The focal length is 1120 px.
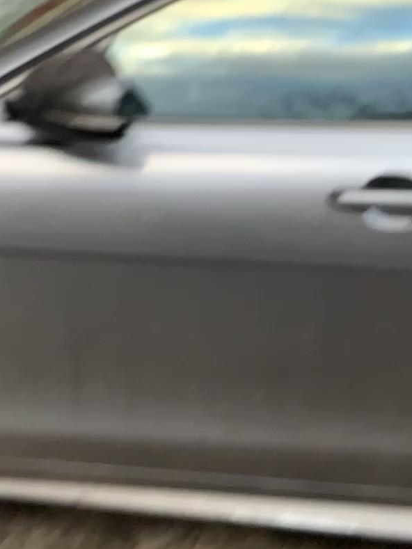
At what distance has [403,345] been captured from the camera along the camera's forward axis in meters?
2.04

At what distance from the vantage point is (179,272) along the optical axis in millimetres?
2000

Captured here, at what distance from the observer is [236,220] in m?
1.99

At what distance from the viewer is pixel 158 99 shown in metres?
1.99

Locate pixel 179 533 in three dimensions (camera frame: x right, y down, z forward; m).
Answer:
(-0.06, 0.55, 2.46)

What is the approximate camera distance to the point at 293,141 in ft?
6.54

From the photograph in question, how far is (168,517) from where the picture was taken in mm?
2424

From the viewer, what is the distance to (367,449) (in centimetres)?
215

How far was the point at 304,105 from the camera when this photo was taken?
200cm

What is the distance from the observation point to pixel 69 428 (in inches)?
84.6

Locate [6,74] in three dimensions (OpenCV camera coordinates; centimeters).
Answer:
(-35, -35, 194)
